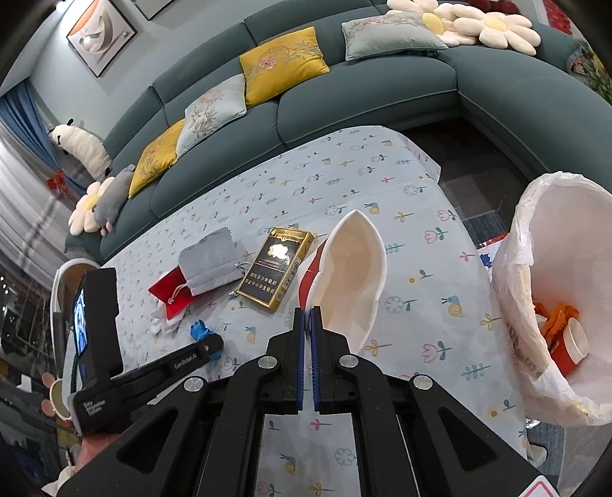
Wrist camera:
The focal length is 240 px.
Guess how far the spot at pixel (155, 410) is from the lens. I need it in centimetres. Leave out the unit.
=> 5.1
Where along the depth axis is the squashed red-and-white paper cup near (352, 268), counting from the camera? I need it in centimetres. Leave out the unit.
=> 15.5
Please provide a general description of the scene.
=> The photo shows a living room in which a table with a light, patterned cloth stands before a long dark green sofa decorated with cushions. A gold and black box, a grey cloth-like item and a red item lie on the table, while a black gripper reaches in from the bottom of the view. A bin lined with a white bag stands to the right and contains some discarded items.
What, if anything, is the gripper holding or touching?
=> A squashed white and red paper cup
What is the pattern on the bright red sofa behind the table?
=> The sofa is not red but a plain dark green or teal colour, with no visible pattern on its upholstery.
